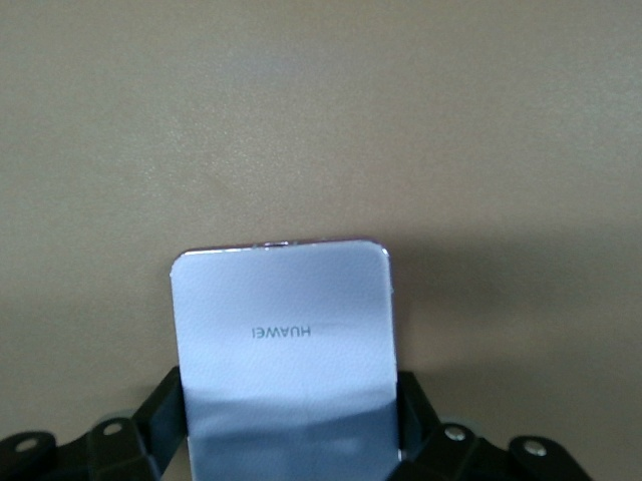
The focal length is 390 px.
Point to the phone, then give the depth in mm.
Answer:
[286,331], 131 mm

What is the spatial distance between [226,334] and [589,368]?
0.13 m

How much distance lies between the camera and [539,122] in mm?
140

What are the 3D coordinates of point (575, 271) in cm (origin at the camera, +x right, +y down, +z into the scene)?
(9.3, 1.1, 14.2)

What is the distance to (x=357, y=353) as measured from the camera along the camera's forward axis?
131 mm

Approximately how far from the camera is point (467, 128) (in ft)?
0.46

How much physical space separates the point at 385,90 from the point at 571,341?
0.12m

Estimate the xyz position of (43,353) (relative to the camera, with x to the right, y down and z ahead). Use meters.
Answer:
(-0.110, 0.044, 0.151)

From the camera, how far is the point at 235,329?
0.13m

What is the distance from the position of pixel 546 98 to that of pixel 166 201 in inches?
5.70

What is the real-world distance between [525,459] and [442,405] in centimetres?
5.2

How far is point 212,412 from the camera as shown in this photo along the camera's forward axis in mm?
133

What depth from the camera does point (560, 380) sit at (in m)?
0.14

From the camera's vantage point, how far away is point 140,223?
0.482ft

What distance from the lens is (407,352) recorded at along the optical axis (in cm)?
14.6
